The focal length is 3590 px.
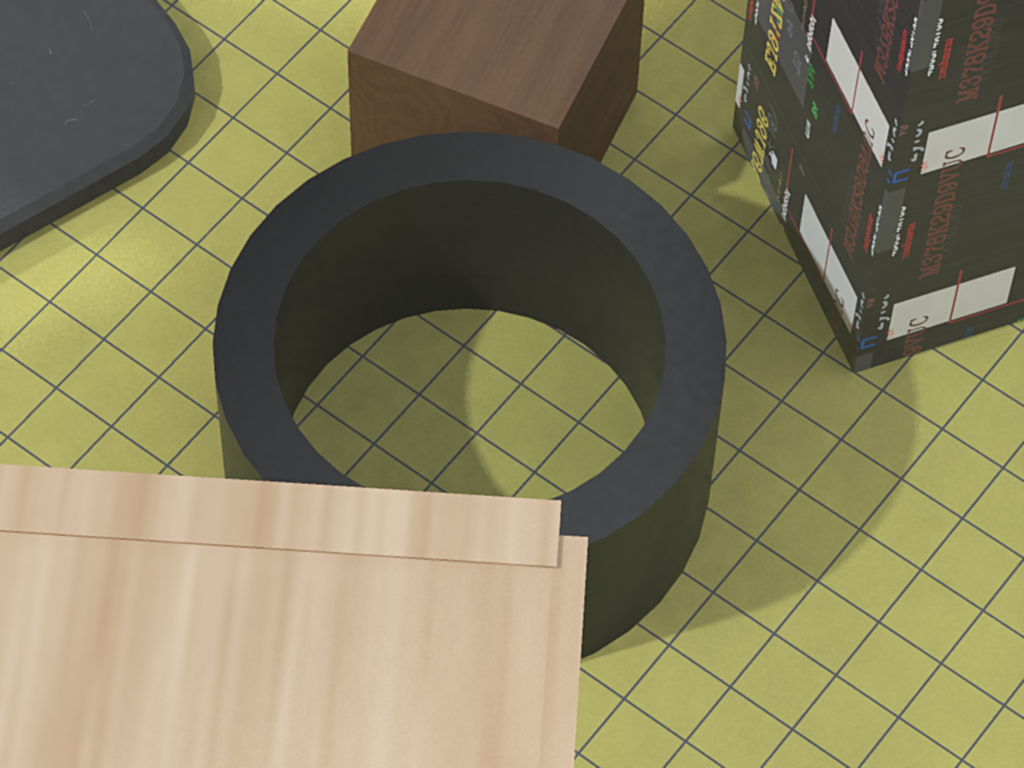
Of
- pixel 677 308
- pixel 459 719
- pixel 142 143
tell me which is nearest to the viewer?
pixel 459 719

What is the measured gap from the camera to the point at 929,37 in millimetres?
650

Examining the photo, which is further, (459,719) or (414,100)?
(414,100)

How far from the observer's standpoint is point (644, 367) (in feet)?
2.391

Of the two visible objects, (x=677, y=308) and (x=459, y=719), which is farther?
(x=677, y=308)

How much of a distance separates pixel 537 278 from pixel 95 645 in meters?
0.328

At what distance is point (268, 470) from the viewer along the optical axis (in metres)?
0.680

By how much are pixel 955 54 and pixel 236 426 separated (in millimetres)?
153

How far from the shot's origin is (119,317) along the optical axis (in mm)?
753

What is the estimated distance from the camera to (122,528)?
1.408ft

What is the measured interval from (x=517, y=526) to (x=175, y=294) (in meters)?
0.336

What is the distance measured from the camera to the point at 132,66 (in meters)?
0.775

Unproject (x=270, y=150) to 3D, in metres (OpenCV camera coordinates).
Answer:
(-0.052, -0.050, 0.776)

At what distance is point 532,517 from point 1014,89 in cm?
27.1

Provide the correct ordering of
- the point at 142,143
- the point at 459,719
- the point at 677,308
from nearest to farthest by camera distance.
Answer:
the point at 459,719
the point at 677,308
the point at 142,143

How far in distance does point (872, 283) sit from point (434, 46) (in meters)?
0.102

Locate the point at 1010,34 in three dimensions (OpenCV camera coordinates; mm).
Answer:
(91, -64, 659)

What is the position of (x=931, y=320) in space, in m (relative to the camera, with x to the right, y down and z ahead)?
(0.087, -0.013, 0.741)

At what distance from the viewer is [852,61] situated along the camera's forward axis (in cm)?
68.8

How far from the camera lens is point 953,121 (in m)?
0.677

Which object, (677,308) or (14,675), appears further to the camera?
(677,308)

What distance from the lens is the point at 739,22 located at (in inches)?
31.34

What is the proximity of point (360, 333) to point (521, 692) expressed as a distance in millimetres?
335
